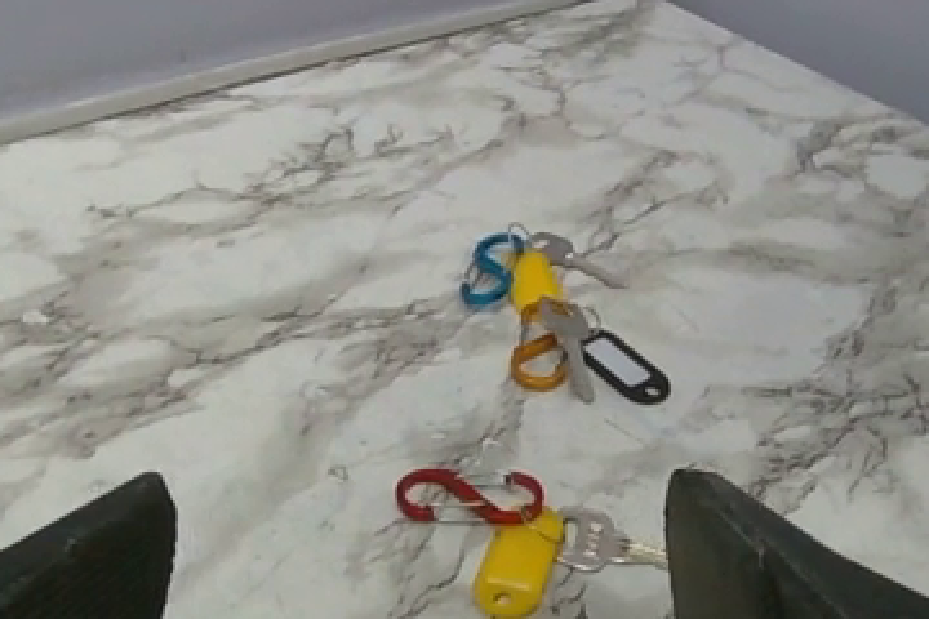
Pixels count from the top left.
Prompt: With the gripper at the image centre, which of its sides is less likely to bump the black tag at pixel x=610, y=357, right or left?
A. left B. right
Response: A

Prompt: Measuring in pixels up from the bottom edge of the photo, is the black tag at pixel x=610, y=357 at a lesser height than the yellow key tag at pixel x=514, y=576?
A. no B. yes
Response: A

